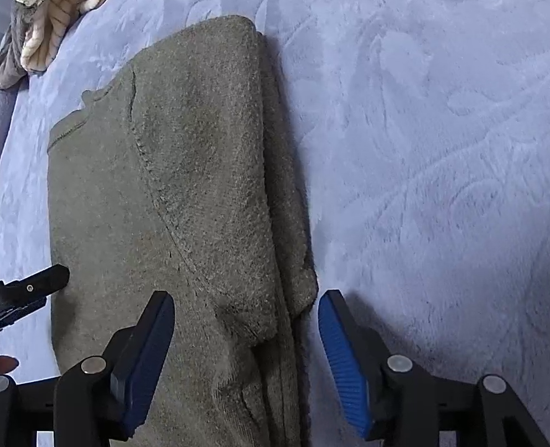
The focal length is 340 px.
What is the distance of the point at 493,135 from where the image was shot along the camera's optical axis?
0.109 meters

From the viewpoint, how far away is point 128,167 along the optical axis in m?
0.197

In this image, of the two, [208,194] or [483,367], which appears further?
[208,194]

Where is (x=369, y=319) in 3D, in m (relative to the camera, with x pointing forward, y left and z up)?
(0.128, -0.038, -0.038)

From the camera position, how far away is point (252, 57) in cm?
16.0

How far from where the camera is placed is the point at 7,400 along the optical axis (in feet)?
0.174

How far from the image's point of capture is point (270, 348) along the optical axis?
14.2cm

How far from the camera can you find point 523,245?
0.099 metres

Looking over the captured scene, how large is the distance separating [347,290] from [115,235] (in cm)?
14.6

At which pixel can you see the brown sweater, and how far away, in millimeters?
(187, 223), 162 millimeters

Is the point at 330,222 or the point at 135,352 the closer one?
the point at 135,352

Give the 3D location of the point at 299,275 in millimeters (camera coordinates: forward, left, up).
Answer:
(146, -11, -23)

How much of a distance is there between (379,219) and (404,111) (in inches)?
1.84

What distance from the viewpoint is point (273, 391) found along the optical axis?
139mm

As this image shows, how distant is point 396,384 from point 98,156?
23.8 cm

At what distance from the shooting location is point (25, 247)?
0.368m

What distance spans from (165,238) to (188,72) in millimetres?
96

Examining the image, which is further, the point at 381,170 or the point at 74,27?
the point at 74,27
